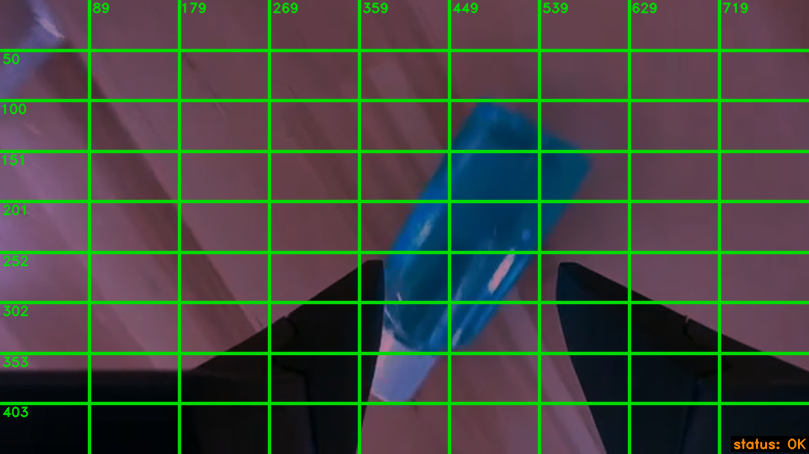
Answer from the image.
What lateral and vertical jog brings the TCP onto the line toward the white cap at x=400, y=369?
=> Left by 1.9 cm, then down by 3.4 cm
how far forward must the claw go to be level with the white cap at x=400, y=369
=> 1.1 cm
